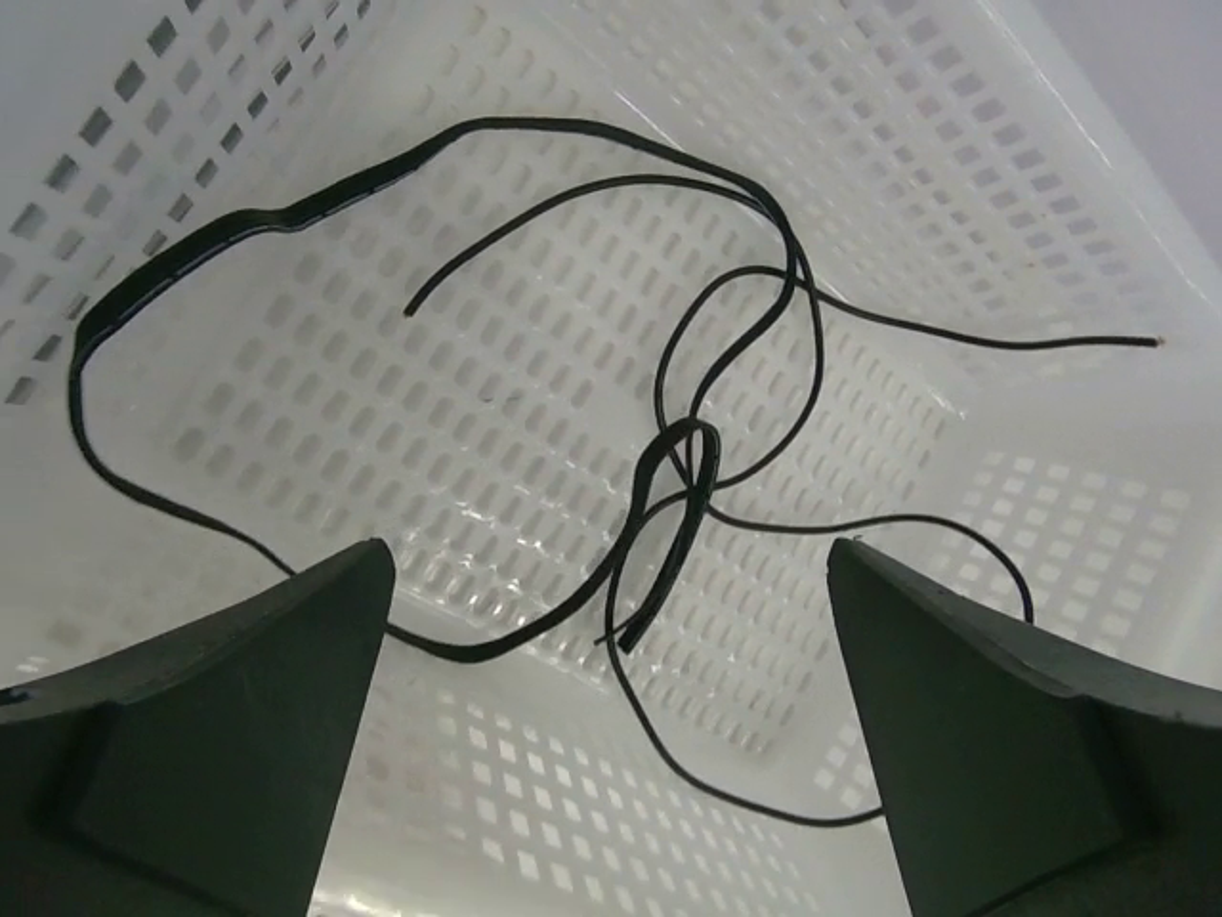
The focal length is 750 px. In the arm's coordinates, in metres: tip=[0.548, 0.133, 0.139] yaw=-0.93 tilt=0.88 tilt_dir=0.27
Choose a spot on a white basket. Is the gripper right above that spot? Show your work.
White basket: at (961, 190)
Going straight down, the gripper lands at: (475, 494)
Error right in the picture ≈ 0.156 m
Error up in the picture ≈ 0.103 m
Picture right, in the arm's axes = (cos(yaw), sin(yaw)) = (cos(-0.93), sin(-0.93)) = (0.598, -0.802)
Picture up, in the arm's axes = (-sin(yaw), cos(yaw)) = (0.802, 0.598)
Move = error right * picture right + error up * picture up = 0.156 * (0.598, -0.802) + 0.103 * (0.802, 0.598) = (0.176, -0.064) m
Goal = tip + move = (0.548, 0.133) + (0.176, -0.064) = (0.724, 0.069) m
Distance to move = sqrt(0.176^2 + (-0.064)^2) = 0.187 m
Lined up (within 0.02 m)? 0.187 >= 0.02, so no
